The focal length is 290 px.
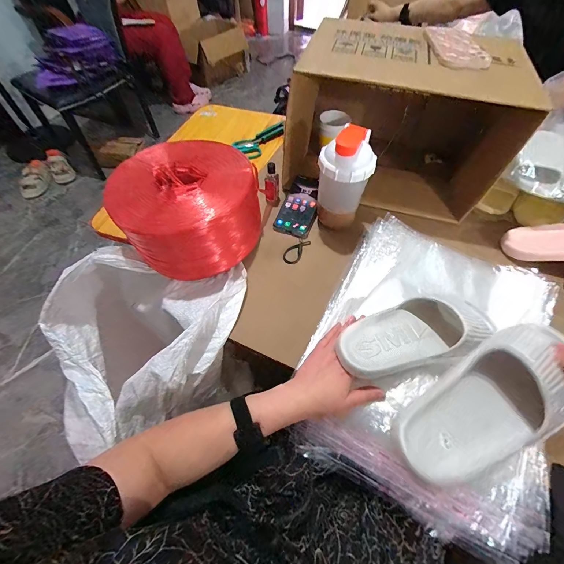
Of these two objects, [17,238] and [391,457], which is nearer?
[391,457]

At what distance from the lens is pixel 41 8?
5.293ft

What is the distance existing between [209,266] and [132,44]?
6.184ft

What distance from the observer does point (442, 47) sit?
0.516 metres

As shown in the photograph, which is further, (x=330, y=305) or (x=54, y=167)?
(x=54, y=167)

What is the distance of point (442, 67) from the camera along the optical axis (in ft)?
1.677

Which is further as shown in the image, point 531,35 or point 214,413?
point 531,35

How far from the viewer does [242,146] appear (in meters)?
0.794

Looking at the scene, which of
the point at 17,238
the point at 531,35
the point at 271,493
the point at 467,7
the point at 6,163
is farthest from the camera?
the point at 6,163

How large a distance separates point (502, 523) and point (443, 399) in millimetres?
159

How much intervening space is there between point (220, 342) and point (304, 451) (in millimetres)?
211

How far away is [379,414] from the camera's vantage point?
16.42 inches

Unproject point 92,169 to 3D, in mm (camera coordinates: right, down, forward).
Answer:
(-1176, -695, 1770)

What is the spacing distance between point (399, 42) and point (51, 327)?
0.835 m

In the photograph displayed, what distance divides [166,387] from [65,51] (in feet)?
5.424

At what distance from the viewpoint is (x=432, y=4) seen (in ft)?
3.476

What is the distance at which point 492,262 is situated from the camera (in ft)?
1.785

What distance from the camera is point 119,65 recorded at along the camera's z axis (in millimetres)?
1650

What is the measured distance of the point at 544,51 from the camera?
0.943 metres

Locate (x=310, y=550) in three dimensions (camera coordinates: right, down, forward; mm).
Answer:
(37, 349, 371)

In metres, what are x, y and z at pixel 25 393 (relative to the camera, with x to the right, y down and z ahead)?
(-1.014, 0.441, 1.131)

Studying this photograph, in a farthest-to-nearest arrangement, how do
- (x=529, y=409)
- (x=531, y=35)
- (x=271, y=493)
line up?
(x=531, y=35), (x=271, y=493), (x=529, y=409)

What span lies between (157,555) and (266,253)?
1.460 ft
